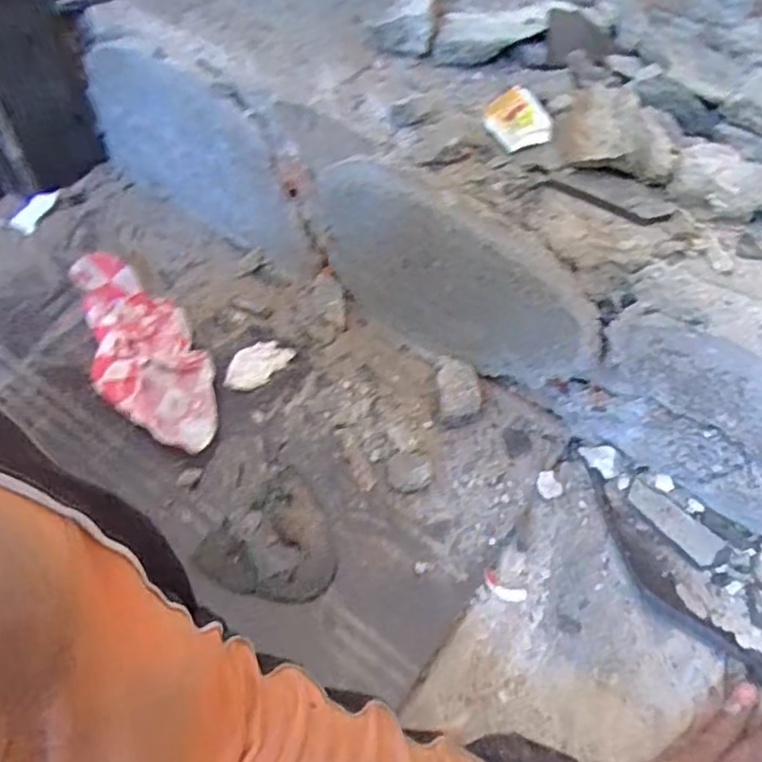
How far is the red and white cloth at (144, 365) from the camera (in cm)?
56.6
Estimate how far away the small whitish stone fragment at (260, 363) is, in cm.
57.7
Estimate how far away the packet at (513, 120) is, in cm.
48.6
